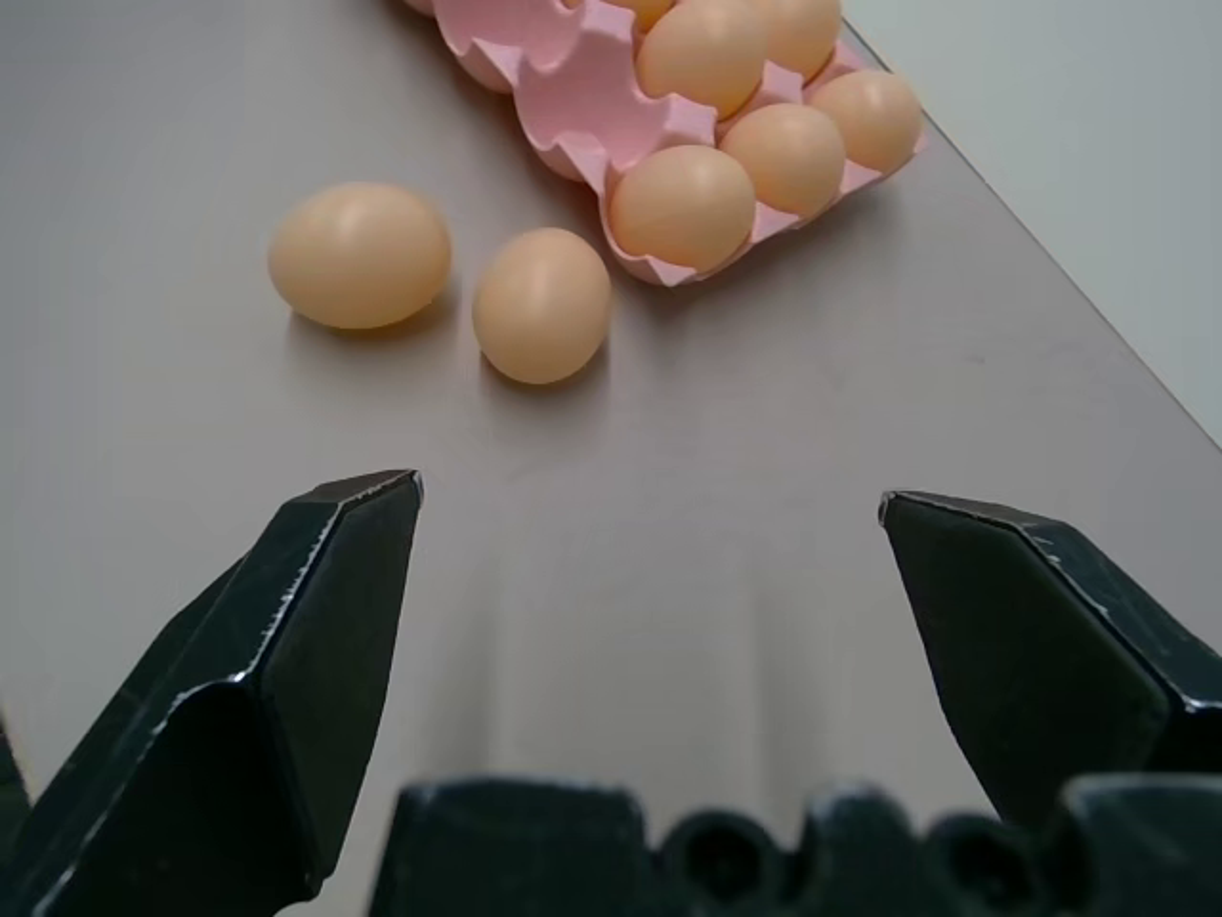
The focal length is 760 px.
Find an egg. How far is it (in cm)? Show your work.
Pixel: (358, 258)
Endpoints: (268, 256), (449, 256)
Size in pixels = 449 - 268 = 181 px
Actual size ≈ 4.9 cm
Distance from the camera = focal length * actual size / size in pixels = 760 * 4.9 / 181 = 20.6 cm
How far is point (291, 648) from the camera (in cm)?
6.1
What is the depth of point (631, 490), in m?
0.219
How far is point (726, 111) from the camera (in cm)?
26.6
